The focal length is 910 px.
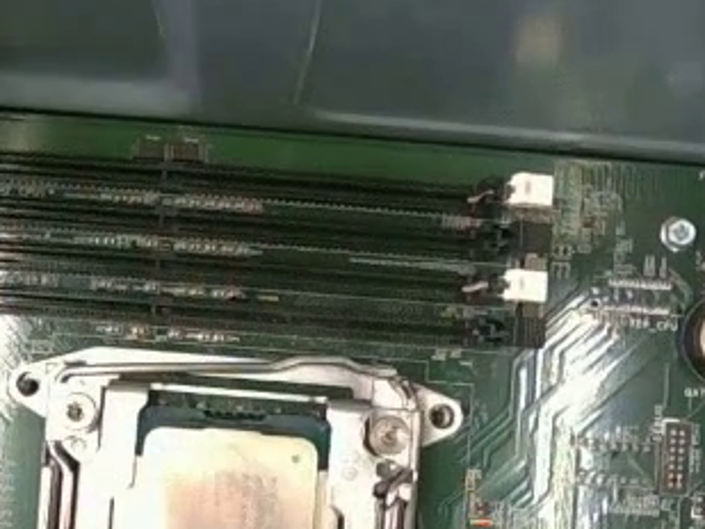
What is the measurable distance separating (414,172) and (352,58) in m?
0.04

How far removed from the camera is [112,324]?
7.88 inches

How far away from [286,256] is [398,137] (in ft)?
0.12

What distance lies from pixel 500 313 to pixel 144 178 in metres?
0.09

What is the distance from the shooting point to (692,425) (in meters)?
0.22

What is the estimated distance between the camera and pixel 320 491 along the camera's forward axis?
195mm

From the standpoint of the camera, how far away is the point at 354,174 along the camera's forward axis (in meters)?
0.21

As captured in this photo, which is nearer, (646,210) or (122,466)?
(122,466)

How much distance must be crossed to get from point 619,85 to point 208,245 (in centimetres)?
9.0

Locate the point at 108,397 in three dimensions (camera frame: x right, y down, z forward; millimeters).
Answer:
(-53, 29, 192)

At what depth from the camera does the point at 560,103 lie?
0.643 ft

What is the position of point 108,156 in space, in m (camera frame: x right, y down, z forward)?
(-0.056, -0.025, 0.204)

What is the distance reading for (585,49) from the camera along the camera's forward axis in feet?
0.55

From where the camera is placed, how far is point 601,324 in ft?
0.71

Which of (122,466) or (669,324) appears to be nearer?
(122,466)

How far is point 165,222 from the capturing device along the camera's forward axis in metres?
0.20

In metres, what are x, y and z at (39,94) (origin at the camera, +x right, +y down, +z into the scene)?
(-0.071, -0.039, 0.203)

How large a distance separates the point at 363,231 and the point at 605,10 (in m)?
0.07

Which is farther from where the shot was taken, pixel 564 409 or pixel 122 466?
pixel 564 409

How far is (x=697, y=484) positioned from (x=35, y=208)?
16.4 cm

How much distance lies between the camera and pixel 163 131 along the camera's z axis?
20.9 cm
